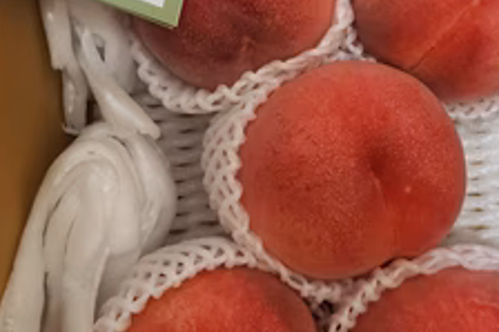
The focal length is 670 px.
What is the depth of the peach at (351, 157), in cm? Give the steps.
Edges: (238, 170), (465, 170)
Actual size ≈ 9.0 cm
Size in pixels = 465 - 238 = 227 px
Depth = focal length · actual size / size in pixels = 670 · 9.0 / 227 = 26.6 cm
